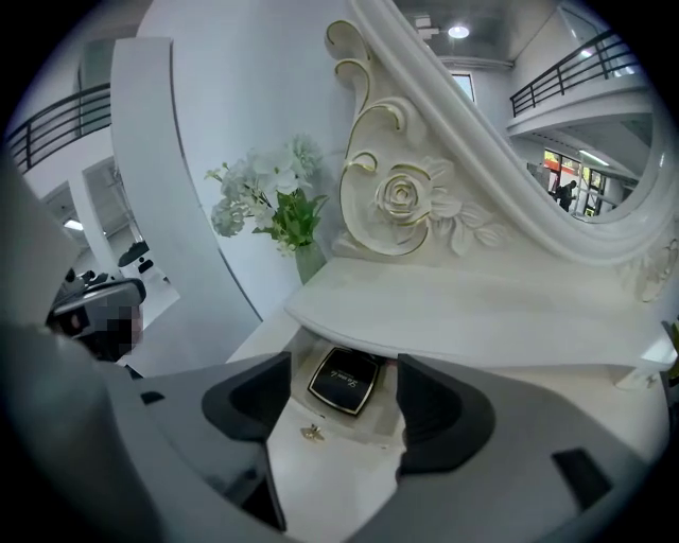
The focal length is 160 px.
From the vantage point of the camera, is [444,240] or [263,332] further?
[263,332]

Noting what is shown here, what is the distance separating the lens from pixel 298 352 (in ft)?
0.62

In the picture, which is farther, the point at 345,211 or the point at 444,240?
the point at 345,211

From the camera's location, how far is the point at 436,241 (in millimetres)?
181

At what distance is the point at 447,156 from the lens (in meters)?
0.12

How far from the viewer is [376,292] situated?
188 mm

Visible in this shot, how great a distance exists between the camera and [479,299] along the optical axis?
0.15 m

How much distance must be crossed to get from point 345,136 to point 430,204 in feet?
0.53

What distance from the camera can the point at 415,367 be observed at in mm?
65

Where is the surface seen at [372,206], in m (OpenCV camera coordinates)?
(0.041, -0.089, 0.193)

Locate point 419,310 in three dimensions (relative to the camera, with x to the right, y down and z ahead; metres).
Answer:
(0.082, 0.036, 0.154)

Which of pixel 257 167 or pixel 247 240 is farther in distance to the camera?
pixel 247 240

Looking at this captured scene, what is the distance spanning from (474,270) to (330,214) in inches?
8.96

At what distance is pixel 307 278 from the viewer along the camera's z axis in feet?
0.90

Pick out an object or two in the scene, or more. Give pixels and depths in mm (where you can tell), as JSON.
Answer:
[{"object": "tiny gold knob", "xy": [311, 432]}, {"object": "black square compact", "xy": [344, 379], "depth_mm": 166}]

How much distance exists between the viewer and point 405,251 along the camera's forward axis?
0.20 metres

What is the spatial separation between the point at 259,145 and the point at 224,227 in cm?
25.0

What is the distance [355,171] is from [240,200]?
0.14 m
